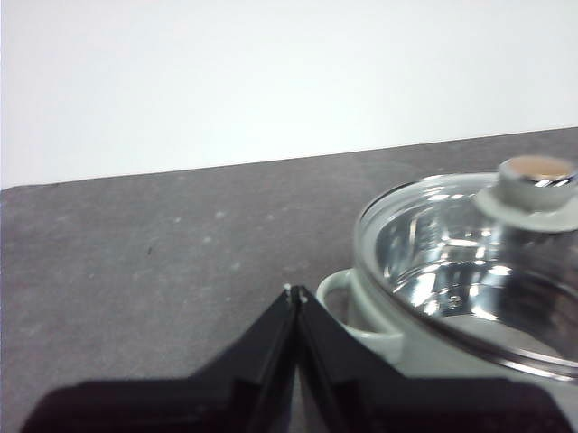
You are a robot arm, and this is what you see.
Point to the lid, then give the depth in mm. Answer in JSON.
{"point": [470, 261], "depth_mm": 402}
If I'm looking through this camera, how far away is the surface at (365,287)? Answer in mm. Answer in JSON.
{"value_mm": 280}
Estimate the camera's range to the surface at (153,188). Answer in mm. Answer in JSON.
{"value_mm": 739}
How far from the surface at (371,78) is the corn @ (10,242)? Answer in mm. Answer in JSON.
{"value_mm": null}
